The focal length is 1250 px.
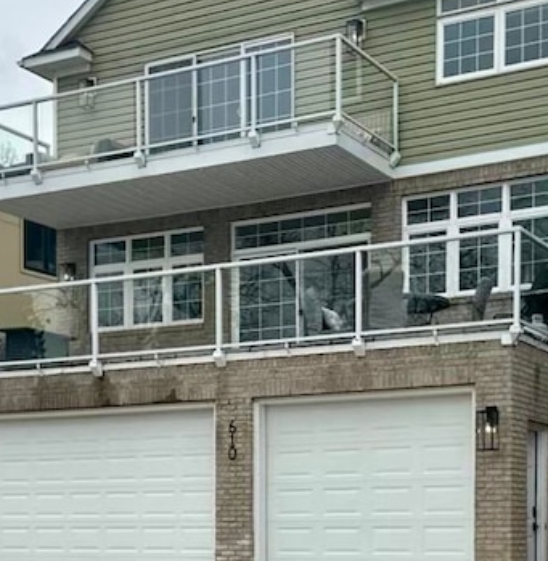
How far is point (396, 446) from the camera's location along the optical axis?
13643 mm

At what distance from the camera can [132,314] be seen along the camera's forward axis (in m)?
15.9

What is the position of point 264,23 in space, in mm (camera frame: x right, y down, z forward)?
(-142, -3772, 18208)

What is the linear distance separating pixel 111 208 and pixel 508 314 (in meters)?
7.23

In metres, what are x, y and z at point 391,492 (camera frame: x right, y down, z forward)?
(1.28, 2.31, 13.58)

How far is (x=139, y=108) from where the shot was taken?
17223 millimetres

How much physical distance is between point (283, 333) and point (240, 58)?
3.84 m

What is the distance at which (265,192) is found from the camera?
17.4m

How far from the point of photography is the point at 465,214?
1633 cm

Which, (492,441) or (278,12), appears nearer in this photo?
(492,441)

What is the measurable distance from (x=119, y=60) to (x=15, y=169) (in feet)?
8.81

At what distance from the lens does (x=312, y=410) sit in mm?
14227

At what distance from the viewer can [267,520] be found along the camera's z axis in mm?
14361

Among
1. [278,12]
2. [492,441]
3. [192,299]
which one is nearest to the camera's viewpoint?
[492,441]

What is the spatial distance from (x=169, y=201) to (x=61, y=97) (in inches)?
82.6

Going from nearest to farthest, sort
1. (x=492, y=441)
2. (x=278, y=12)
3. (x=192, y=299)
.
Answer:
(x=492, y=441), (x=192, y=299), (x=278, y=12)

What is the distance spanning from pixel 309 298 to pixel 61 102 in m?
5.62

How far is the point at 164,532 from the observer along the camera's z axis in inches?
591

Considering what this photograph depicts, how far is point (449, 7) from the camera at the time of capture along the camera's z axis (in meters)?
16.6

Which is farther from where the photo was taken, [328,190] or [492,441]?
[328,190]

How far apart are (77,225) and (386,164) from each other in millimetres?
5336

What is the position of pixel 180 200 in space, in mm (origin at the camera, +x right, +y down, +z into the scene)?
(-1332, -1151, 17875)

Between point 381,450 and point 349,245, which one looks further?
point 349,245
